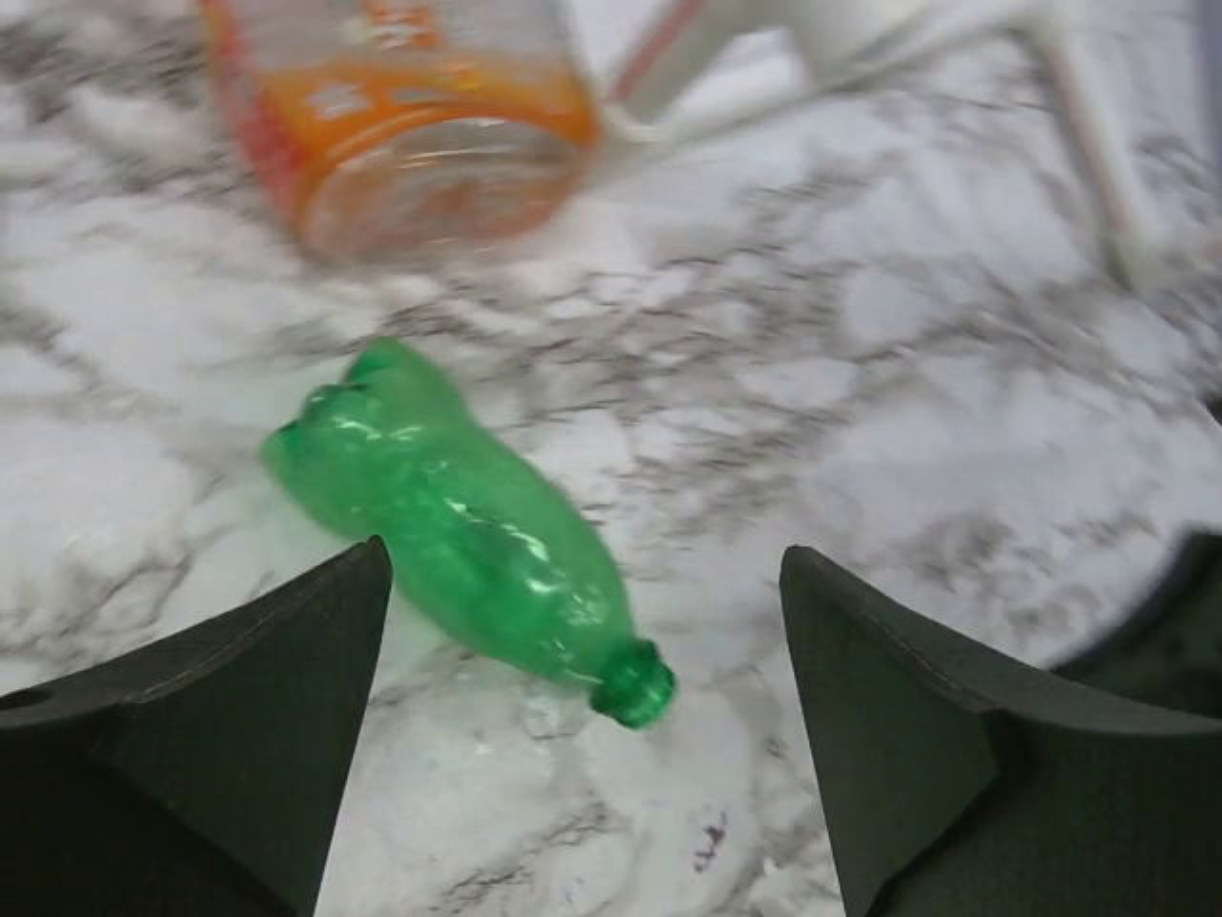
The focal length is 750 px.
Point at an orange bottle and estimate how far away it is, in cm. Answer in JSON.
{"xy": [401, 125], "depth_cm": 21.3}
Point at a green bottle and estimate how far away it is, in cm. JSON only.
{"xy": [388, 457], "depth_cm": 22.3}
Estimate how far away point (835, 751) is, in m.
0.115
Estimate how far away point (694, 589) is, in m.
0.326
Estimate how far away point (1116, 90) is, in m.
0.539
